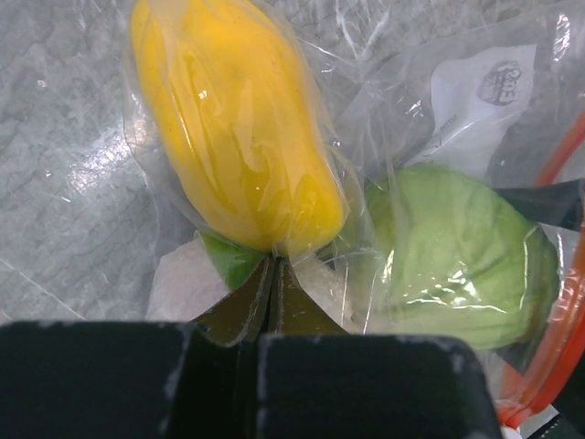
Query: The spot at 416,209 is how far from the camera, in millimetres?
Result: 155 mm.
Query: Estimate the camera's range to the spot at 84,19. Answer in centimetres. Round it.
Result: 16 cm.
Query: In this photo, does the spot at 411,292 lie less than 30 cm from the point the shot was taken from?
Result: Yes.
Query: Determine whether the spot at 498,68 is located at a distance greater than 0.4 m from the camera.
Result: No.
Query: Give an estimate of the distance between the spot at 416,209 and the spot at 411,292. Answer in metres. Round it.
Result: 0.04 m.
